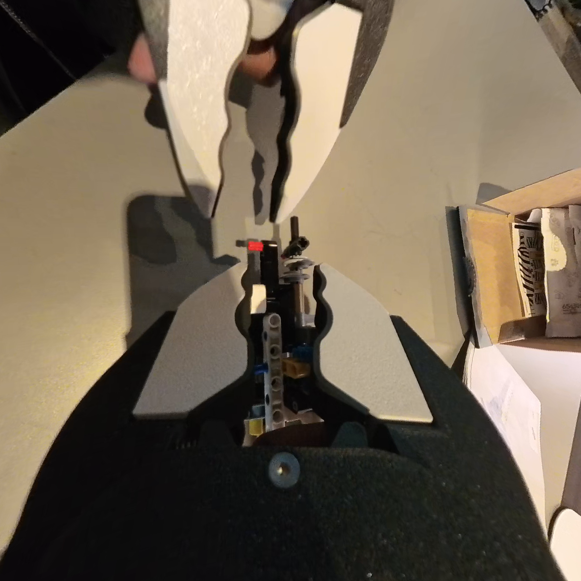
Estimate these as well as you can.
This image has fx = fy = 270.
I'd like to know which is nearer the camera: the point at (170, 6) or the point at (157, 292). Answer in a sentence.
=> That's the point at (170, 6).
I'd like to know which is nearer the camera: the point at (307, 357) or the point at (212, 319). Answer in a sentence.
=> That's the point at (212, 319).
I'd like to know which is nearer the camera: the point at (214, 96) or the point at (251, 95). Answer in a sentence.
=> That's the point at (214, 96).
